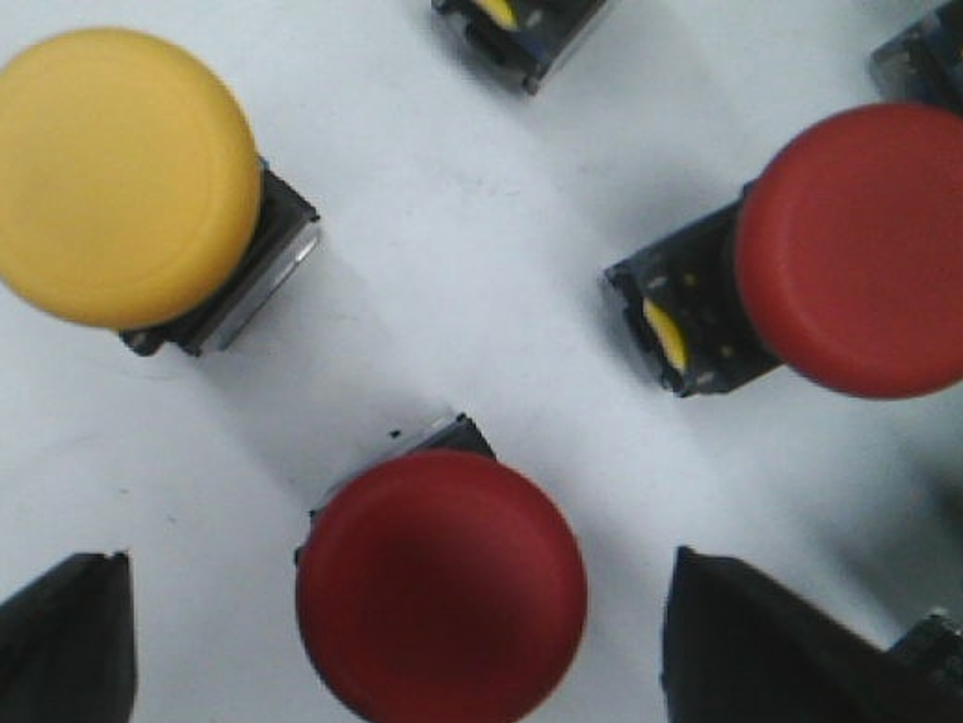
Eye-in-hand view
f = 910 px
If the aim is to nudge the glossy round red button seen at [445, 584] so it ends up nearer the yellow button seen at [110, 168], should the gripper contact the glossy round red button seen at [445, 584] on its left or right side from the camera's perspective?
right
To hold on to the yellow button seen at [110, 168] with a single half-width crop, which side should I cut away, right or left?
right
